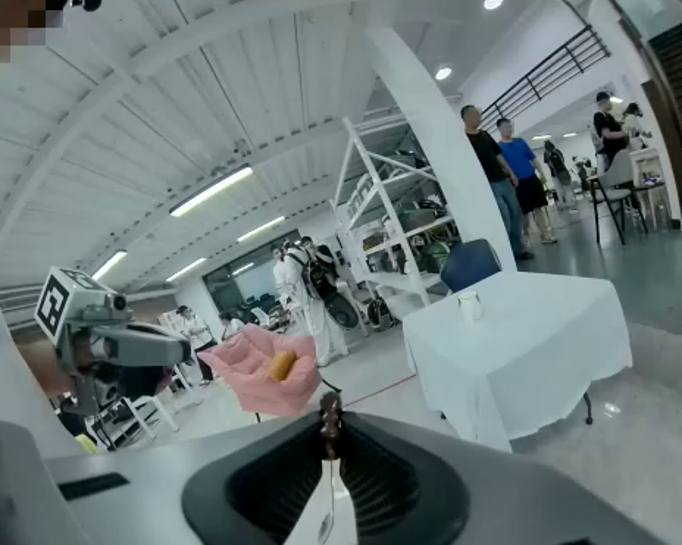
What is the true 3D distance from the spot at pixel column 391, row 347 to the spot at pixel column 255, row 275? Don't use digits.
Thirteen feet.
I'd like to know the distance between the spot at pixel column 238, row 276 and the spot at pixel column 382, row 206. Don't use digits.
Thirteen feet.
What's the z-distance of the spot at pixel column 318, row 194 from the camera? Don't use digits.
Seventeen feet.
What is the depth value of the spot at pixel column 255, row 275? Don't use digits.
Seventeen feet.
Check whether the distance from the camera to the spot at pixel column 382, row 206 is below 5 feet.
No.
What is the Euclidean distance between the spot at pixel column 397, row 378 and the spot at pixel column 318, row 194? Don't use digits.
Fifteen feet.
